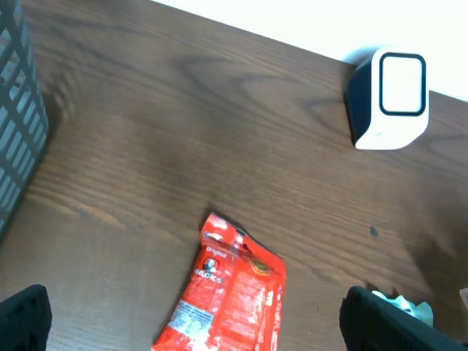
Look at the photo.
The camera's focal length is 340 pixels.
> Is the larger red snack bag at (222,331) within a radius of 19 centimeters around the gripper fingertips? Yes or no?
no
